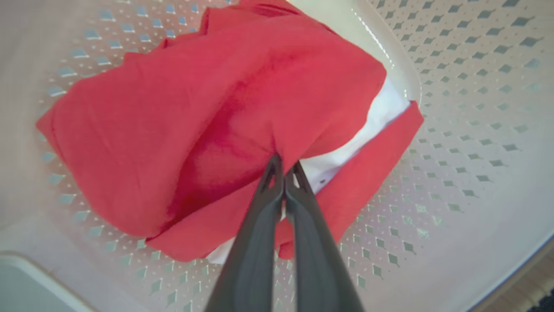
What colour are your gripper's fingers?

Your gripper's fingers are dark grey.

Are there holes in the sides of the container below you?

Yes, its sides are covered in small holes.

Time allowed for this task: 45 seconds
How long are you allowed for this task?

45 seconds

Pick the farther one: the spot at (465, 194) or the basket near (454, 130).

The basket near (454, 130).

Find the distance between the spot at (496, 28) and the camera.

Roughly 11.6cm.

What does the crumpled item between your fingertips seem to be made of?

Fabric

